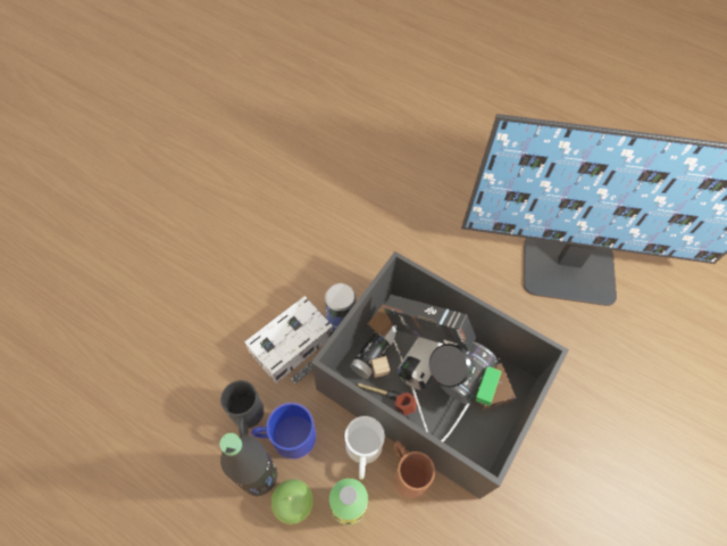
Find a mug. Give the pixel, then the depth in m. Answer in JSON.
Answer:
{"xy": [289, 430], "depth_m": 1.147}

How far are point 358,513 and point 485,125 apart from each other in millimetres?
1104

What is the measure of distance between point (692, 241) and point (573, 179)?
1.102 ft

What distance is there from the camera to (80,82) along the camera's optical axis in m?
1.64

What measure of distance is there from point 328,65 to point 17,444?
128.6cm

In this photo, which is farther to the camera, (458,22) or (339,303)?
(458,22)

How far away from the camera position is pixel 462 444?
3.744 ft

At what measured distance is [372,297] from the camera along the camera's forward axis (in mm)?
1164

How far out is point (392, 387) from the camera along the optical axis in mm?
1197

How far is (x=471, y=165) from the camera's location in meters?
1.51

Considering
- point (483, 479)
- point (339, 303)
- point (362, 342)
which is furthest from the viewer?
point (362, 342)

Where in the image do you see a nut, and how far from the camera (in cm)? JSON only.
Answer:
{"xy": [406, 399], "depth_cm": 115.8}

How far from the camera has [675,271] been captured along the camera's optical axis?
1.36 metres

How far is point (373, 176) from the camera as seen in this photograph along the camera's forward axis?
1484 millimetres

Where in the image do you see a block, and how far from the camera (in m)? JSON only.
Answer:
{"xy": [489, 386], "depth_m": 1.077}

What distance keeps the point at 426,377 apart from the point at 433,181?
58.4cm

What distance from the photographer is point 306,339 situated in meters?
1.19

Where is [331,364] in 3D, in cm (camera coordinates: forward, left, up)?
(115.2, 6.8, -19.1)

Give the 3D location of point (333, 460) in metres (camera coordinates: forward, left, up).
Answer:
(1.123, 0.061, -0.381)

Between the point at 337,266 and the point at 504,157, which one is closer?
the point at 504,157
